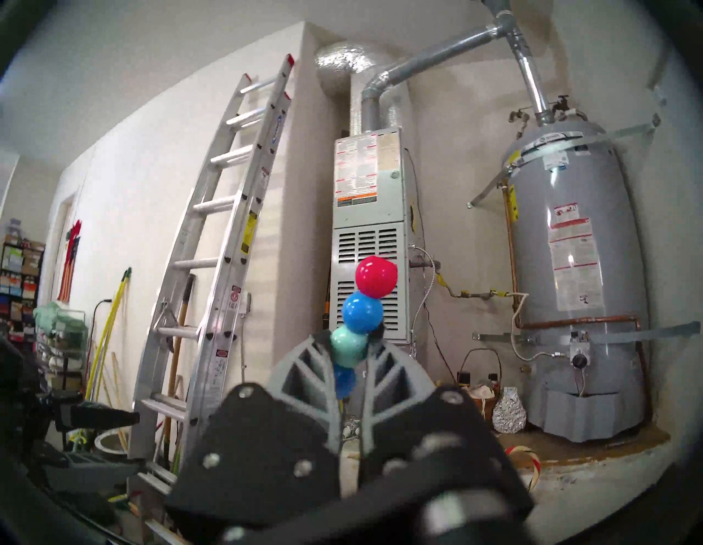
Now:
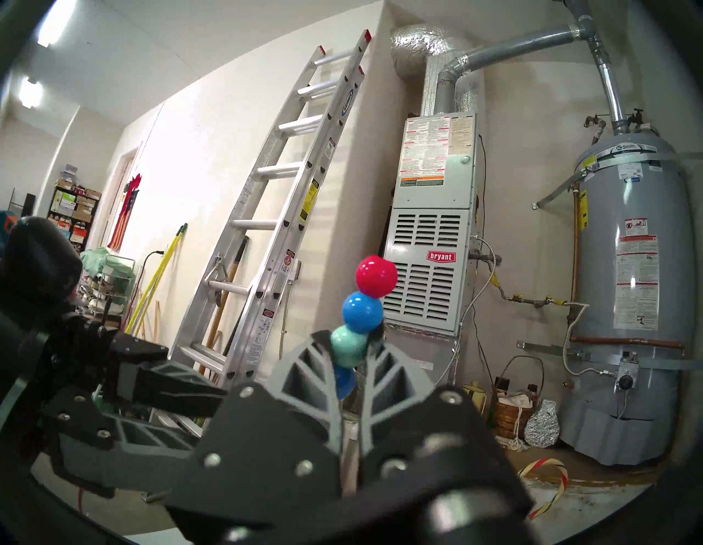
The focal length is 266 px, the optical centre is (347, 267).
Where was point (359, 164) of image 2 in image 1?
[297, 188]
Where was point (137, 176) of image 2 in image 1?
[77, 222]
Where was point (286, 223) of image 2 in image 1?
[227, 259]
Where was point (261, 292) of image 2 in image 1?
[210, 334]
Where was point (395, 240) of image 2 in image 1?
[339, 259]
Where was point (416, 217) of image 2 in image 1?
[356, 234]
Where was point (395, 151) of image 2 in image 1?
[329, 172]
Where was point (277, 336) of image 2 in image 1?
[238, 371]
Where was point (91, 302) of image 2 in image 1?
[51, 361]
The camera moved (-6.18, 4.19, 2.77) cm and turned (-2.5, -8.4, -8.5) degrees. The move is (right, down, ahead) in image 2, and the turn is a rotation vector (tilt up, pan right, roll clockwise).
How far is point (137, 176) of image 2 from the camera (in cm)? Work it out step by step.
Match in image 1: (77, 222)
Lens distortion: too large to triangulate
Depth by eye ≈ 273.7 cm
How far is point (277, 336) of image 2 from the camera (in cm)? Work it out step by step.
Match in image 1: (238, 371)
Lens distortion: small
With the camera's turn undone = (238, 371) rotated by (2.5, 8.4, 8.5) degrees = (270, 340)
Parallax in x = 270 - 277 = -7 px, too small to triangulate
Depth by eye ≈ 134.4 cm
